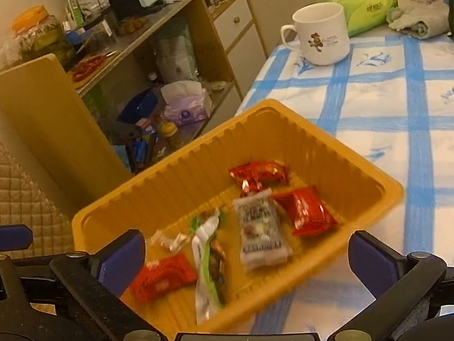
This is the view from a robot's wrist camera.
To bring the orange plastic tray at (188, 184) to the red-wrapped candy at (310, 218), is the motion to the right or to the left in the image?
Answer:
right
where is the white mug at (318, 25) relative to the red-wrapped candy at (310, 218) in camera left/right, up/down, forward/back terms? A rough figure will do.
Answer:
right by 5 centimetres, then up by 25 centimetres, then forward by 20 centimetres
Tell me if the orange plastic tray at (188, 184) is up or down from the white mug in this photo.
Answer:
down
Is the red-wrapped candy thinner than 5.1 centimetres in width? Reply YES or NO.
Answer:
YES
